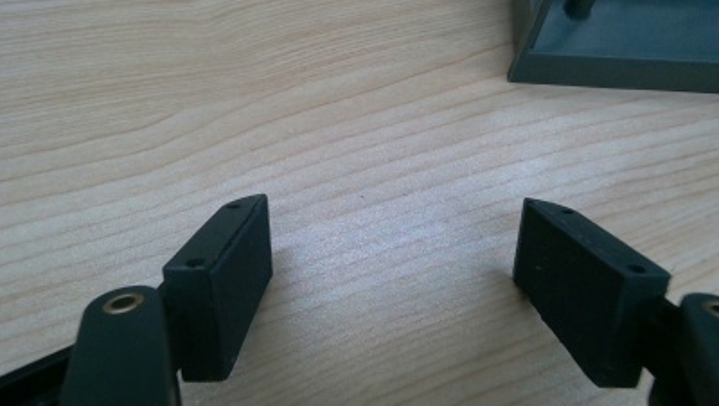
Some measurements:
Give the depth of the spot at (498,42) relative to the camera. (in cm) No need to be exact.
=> It's roughly 16cm from the lens.
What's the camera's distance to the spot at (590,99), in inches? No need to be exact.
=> Estimated at 6in.
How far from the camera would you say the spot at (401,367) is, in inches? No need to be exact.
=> It's roughly 4in from the lens.
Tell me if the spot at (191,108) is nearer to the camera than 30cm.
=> Yes.
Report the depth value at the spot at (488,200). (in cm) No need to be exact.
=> About 12cm from the camera.
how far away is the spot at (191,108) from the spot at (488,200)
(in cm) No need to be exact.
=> Approximately 10cm.
